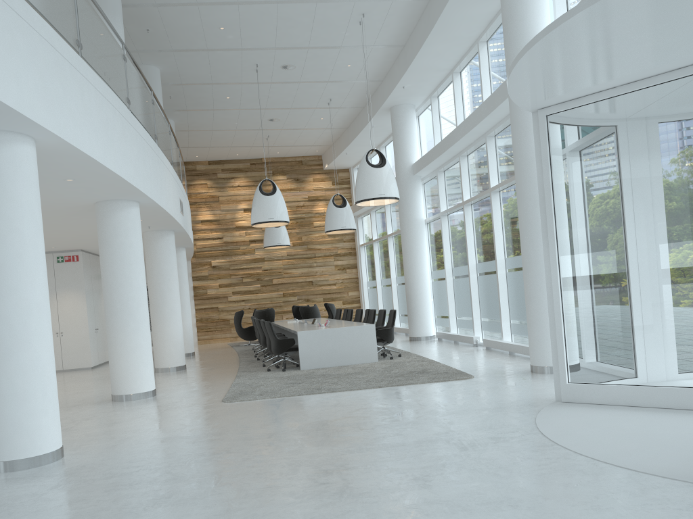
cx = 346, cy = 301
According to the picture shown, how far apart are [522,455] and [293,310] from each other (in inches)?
656

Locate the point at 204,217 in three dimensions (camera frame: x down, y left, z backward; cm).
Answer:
(-307, 521, -2193)

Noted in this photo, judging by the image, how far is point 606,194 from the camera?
5973 millimetres

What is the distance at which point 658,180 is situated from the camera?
564cm

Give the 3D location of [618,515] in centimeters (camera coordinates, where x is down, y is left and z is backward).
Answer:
(118, -149, -329)

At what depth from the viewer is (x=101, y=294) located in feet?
55.7

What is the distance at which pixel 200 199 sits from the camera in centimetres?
2191

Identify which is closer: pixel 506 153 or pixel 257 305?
pixel 506 153

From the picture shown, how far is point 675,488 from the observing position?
142 inches

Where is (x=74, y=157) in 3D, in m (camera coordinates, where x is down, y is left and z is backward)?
(-1.58, 2.98, -6.58)

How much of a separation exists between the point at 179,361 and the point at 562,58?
10.4 meters

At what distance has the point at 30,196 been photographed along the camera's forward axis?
564cm

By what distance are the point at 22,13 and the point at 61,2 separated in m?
1.19

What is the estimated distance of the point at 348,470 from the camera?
4587mm

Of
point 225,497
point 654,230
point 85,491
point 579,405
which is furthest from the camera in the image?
point 579,405

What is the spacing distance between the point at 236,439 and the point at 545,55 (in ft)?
14.6

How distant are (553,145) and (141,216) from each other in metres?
7.59

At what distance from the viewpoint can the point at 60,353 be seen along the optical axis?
15343 mm

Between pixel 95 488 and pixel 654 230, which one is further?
pixel 654 230

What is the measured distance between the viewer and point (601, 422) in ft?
17.7

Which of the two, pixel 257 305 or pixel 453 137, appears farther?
pixel 257 305

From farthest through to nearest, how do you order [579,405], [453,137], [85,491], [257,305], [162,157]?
1. [257,305]
2. [453,137]
3. [162,157]
4. [579,405]
5. [85,491]

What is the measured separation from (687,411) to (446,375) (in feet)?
12.6
